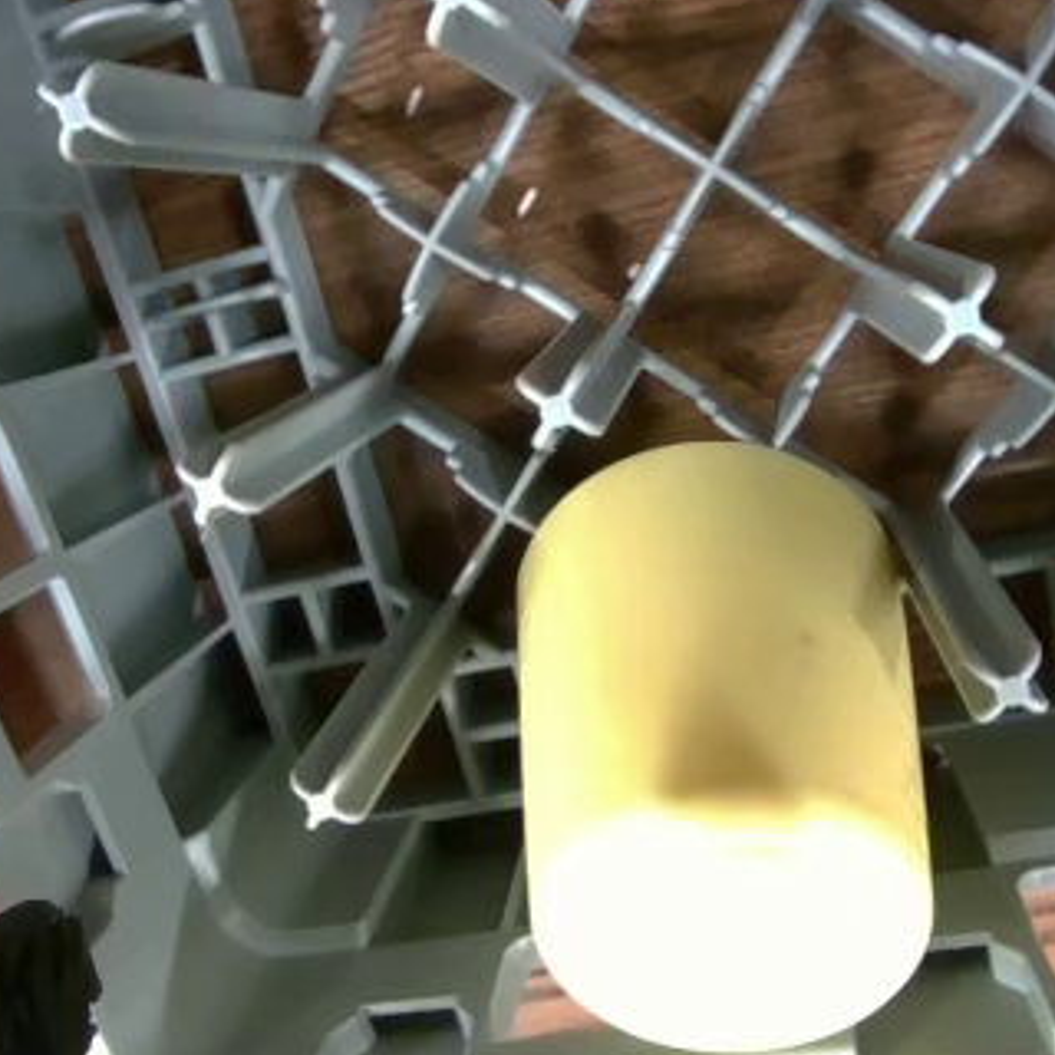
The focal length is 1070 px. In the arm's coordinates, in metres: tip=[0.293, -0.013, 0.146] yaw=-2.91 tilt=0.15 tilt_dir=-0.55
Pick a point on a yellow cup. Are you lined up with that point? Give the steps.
Yellow cup: at (726, 819)
Spot straight below the gripper: (621, 666)
Gap right in the image ~ 0.016 m
Gap up in the image ~ -0.014 m
Image right, in the arm's axes = (cos(yaw), sin(yaw)) = (cos(-2.91), sin(-2.91)) = (-0.973, -0.230)
Image up, in the arm's axes = (-sin(yaw), cos(yaw)) = (0.230, -0.973)
Move = gap right * image right + gap up * image up = 0.016 * (-0.973, -0.230) + (-0.014) * (0.230, -0.973) = (-0.019, 0.010) m
New position = tip + move = (0.293, -0.013) + (-0.019, 0.010) = (0.274, -0.003) m
Distance to move = sqrt((-0.019)**2 + 0.010**2) = 0.021 m
Lined up (within 0.02 m)? 0.021 >= 0.02, so no
